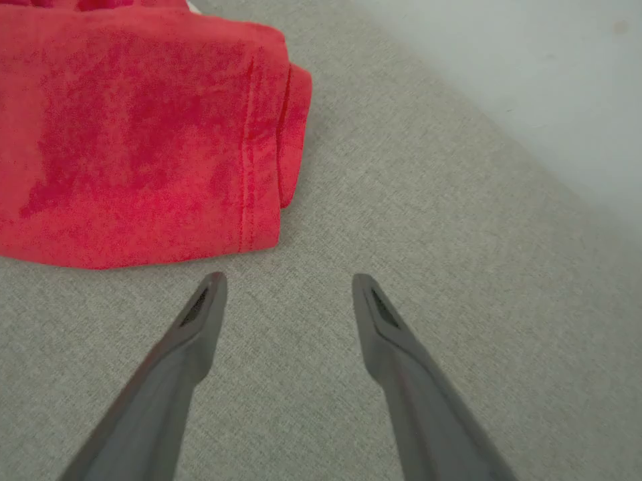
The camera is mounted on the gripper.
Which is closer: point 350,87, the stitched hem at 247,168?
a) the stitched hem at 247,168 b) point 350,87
a) the stitched hem at 247,168

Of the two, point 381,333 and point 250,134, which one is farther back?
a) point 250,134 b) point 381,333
a) point 250,134

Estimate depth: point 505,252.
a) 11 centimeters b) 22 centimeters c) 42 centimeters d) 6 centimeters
b) 22 centimeters

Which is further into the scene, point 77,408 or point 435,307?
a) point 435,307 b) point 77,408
a) point 435,307

